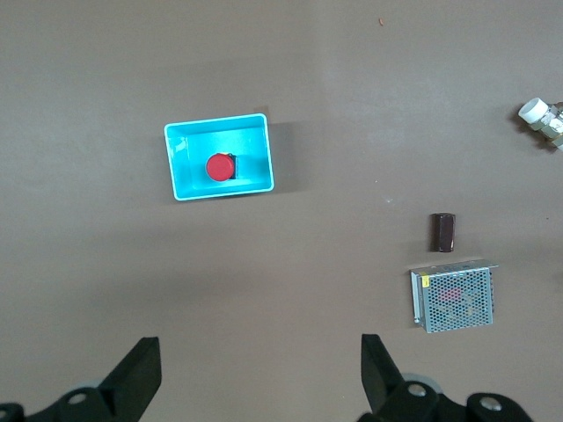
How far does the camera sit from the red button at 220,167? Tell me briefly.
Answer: The z-distance from the camera to the red button at 220,167 is 47.3 centimeters.
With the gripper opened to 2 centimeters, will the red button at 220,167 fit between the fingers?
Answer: No.
